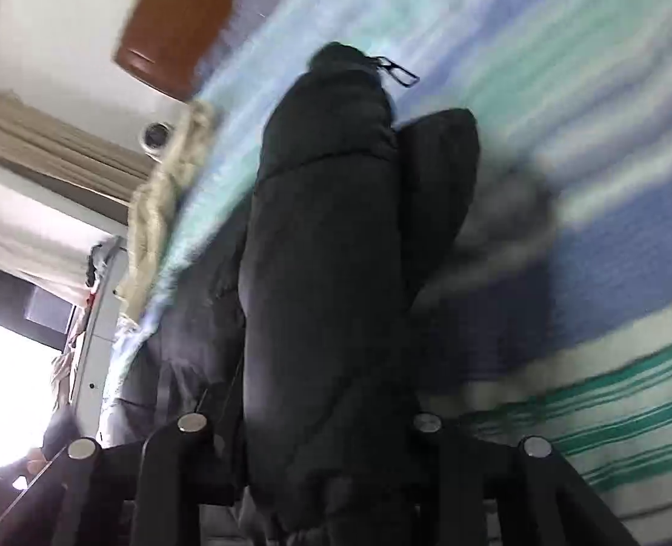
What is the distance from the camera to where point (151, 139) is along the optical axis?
6.011 ft

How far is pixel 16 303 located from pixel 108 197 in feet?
4.011

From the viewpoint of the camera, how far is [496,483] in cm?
7.0

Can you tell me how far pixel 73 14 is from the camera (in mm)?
1193

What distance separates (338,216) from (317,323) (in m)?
0.031

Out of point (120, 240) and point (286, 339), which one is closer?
point (286, 339)

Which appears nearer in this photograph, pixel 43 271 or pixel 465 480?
pixel 465 480

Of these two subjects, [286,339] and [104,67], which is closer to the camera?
[286,339]

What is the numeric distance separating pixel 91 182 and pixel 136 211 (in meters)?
1.432

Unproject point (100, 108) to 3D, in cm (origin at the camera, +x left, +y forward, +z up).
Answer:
(141.4, 176.1, 97.9)

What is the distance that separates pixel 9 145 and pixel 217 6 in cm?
156.4

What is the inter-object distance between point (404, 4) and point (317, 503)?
1.312ft

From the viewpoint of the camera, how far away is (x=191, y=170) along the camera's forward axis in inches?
32.79

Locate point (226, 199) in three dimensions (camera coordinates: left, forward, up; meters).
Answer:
(0.156, 0.511, 0.104)

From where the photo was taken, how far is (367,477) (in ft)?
0.232

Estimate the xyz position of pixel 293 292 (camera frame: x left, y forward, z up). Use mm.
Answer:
(11, 96, -5)

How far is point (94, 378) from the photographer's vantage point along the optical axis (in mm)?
1652

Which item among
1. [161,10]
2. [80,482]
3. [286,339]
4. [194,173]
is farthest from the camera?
[161,10]

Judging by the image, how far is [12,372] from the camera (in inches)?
76.83

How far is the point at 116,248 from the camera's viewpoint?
1.986 meters

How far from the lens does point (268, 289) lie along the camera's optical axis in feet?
0.330

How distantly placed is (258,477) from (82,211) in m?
2.459

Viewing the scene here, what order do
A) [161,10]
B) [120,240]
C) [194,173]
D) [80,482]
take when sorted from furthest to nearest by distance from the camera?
1. [120,240]
2. [161,10]
3. [194,173]
4. [80,482]
